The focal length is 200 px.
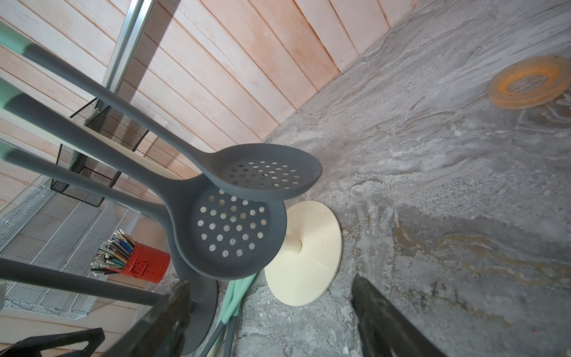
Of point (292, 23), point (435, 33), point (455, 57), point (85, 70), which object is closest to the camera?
point (455, 57)

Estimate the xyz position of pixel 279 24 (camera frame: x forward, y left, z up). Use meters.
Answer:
(0.430, -0.012, 0.305)

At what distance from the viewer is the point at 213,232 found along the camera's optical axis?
0.18 meters

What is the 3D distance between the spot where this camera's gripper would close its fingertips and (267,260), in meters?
0.08

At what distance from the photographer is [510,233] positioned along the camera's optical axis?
0.513 feet

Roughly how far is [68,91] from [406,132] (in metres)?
0.84

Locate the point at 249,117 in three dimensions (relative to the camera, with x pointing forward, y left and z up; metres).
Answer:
(0.585, 0.073, 0.161)

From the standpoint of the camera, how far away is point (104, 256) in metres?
0.58

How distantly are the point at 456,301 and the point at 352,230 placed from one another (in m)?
0.11

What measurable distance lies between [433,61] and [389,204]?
0.706 ft

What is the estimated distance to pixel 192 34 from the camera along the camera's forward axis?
45.4cm

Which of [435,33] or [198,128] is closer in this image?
[435,33]

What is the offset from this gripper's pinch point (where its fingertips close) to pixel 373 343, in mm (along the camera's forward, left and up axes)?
(-14, -40, -13)

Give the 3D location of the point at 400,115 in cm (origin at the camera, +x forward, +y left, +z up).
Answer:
(28.5, -18.1, 8.1)

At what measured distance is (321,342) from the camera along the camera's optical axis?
0.22 m

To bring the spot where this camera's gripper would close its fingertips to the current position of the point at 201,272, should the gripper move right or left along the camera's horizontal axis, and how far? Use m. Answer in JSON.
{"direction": "left", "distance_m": 0.059}

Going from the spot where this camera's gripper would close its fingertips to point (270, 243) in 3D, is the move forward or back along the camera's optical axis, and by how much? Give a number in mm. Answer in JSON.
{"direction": "forward", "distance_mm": 89}

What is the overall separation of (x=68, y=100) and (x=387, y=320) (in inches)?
34.12

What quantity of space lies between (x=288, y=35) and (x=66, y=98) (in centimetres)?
66.2

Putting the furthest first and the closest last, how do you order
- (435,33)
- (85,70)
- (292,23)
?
(85,70)
(292,23)
(435,33)

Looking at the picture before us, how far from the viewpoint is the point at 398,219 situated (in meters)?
0.22

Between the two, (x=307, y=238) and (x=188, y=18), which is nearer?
(x=307, y=238)

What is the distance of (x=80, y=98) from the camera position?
58.2 centimetres

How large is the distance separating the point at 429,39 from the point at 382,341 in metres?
0.41

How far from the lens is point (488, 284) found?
0.499 feet

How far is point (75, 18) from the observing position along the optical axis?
0.45m

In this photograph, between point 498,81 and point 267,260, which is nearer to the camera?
point 267,260
